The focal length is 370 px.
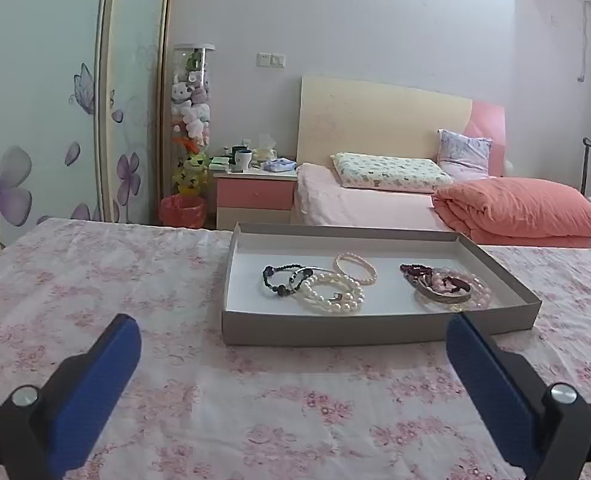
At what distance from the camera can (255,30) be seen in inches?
78.15

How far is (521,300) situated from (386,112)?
6.667ft

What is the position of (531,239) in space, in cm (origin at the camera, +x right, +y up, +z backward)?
(90.2, -1.1, -121.2)

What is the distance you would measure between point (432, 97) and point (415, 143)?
12.77 inches

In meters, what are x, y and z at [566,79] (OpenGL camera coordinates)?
(2.197, 1.243, -2.183)

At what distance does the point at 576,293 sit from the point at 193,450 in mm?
504

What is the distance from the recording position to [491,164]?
2270 mm

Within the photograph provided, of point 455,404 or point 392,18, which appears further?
point 392,18

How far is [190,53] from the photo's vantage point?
6.161 ft

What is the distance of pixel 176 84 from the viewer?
189.9cm

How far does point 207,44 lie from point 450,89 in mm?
1609

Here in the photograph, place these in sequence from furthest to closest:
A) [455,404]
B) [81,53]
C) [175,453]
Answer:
[81,53], [455,404], [175,453]

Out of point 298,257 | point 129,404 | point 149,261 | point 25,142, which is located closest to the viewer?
point 129,404

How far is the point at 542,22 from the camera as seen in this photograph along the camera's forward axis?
6.562 ft

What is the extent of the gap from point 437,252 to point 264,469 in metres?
0.399

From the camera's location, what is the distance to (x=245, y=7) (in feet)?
6.309

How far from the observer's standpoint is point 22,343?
0.817 ft

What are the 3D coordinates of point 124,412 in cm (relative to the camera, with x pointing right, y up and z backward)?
(-11.6, -12.0, -21.5)

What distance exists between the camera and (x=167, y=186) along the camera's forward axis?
7.360ft

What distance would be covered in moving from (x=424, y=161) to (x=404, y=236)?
1.864 metres

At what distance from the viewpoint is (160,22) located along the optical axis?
1827 millimetres

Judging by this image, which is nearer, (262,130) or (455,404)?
(455,404)

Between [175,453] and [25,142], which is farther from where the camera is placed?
[25,142]
